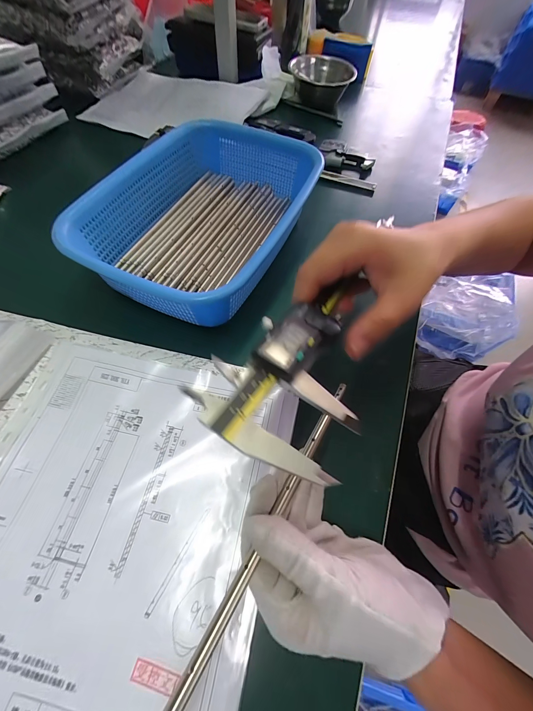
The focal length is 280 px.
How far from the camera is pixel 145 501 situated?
22.0 cm

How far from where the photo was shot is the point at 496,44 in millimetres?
1717

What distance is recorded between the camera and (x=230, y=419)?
0.138 meters

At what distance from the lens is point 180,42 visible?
1.835ft

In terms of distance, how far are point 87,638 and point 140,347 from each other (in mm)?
221

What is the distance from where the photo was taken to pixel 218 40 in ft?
1.587

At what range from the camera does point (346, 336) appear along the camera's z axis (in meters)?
0.180

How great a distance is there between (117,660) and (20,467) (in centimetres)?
15.4

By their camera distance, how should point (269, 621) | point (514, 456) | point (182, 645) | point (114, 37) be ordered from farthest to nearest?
point (114, 37), point (514, 456), point (182, 645), point (269, 621)

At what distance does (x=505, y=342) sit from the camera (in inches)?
23.93

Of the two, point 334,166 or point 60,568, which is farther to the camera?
point 334,166

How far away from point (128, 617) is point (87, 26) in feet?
2.560

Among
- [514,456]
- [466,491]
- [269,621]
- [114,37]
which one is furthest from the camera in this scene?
[114,37]

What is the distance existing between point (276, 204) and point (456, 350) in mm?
553

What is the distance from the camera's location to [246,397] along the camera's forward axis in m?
0.146

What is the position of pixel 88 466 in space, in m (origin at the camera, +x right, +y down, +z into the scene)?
(-0.147, 0.092, 0.231)

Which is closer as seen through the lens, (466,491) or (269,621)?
(269,621)

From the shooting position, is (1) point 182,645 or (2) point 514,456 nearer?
(1) point 182,645

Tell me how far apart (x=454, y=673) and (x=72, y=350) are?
37.1cm

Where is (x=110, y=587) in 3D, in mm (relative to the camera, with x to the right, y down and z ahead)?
(-108, 161, 194)

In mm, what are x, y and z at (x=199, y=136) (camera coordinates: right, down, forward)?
(-90, -297, 380)

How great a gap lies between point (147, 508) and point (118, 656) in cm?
8.3

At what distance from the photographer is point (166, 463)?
232 millimetres
